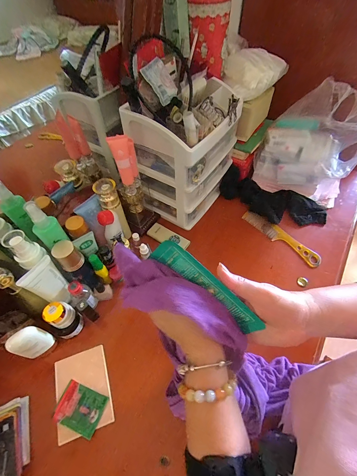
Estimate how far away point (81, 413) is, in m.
0.377
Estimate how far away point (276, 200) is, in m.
0.600
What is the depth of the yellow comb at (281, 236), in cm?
57.9
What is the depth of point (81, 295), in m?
0.433
